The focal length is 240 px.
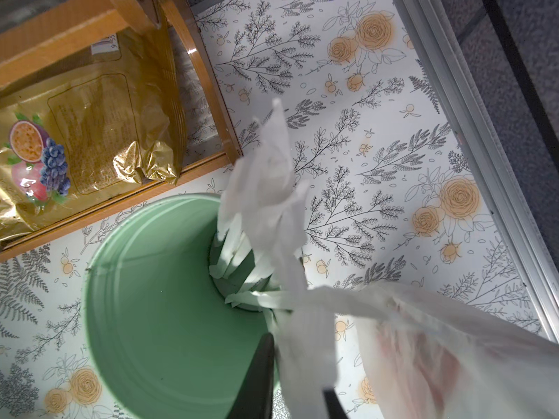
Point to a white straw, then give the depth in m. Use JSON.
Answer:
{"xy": [303, 348], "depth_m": 0.081}

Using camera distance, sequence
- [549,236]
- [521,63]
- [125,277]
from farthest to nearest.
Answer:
[549,236] > [521,63] > [125,277]

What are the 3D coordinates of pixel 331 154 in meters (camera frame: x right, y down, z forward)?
(0.059, -0.057, 0.262)

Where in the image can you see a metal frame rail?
(489, 163)

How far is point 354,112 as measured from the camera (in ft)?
0.86

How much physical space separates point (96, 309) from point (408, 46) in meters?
0.35

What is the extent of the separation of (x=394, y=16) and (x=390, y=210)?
20.3 centimetres

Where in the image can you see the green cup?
(161, 290)

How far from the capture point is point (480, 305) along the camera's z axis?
240mm

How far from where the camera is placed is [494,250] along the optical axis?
0.790 feet

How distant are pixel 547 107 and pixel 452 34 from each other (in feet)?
0.46

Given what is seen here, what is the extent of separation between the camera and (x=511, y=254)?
249 millimetres

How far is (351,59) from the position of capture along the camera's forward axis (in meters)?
0.27

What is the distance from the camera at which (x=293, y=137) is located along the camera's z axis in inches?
10.51

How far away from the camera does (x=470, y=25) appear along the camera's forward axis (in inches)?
10.89

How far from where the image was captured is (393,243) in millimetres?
251

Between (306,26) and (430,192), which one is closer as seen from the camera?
(430,192)

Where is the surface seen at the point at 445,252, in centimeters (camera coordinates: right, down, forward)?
(17.6, 4.3, 24.5)

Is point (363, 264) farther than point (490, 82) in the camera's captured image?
No

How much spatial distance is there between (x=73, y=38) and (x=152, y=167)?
11.5 centimetres
